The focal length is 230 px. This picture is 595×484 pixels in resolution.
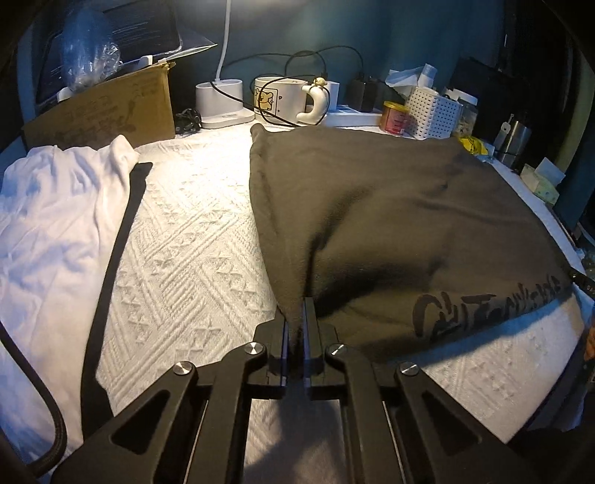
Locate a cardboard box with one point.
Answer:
(108, 108)

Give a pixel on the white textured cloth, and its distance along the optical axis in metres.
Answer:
[193,231], 0.172 metres

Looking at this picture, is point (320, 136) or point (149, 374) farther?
point (320, 136)

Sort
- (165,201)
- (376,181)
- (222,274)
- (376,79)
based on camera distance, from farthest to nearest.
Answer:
(376,79)
(376,181)
(165,201)
(222,274)

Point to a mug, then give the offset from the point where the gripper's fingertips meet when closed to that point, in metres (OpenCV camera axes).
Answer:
(283, 97), offset (-0.021, -0.280, 0.188)

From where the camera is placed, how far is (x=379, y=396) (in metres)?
0.054

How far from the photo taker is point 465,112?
0.332 m

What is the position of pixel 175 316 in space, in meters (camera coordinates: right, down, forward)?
(-0.075, 0.043, 0.125)

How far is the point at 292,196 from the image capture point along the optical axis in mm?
179

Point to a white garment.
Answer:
(56, 223)

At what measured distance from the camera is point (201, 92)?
0.303 metres

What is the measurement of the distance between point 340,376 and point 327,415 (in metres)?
0.053

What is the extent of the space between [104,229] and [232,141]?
0.689 ft

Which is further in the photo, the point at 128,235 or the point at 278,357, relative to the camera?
the point at 128,235

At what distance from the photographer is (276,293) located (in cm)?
12.7

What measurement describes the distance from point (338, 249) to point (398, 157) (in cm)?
19.5

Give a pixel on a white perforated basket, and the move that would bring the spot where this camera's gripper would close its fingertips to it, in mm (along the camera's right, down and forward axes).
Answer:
[433, 112], offset (270, -298, 200)

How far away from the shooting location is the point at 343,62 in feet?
1.063

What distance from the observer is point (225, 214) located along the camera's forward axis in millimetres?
187

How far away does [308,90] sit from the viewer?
1.024ft

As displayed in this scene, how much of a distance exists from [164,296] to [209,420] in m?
0.110

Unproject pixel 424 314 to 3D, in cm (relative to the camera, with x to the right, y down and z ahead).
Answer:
(8.2, 4.3, 12.5)

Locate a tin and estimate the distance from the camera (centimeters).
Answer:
(394, 117), 36.1 centimeters
